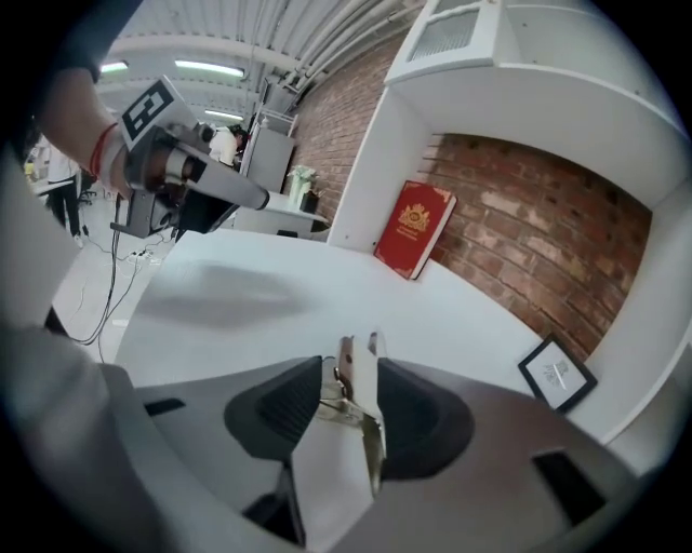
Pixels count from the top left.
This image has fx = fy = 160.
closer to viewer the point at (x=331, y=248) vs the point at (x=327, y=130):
The point at (x=331, y=248)
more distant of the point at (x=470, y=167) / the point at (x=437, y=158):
The point at (x=437, y=158)
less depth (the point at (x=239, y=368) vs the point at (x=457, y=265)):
The point at (x=239, y=368)
